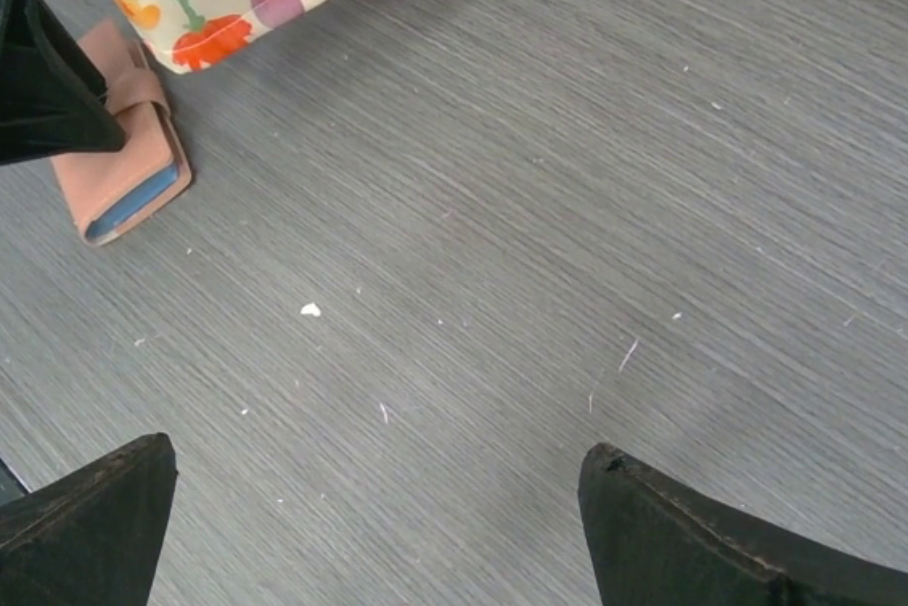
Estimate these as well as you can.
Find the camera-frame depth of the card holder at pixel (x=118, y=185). The depth is 36.8 centimetres.
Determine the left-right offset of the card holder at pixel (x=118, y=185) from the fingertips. It comes to 13.9 centimetres to the left.
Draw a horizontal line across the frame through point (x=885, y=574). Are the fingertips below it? No.
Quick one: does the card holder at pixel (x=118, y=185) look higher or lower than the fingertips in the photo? The card holder at pixel (x=118, y=185) is higher in the photo.
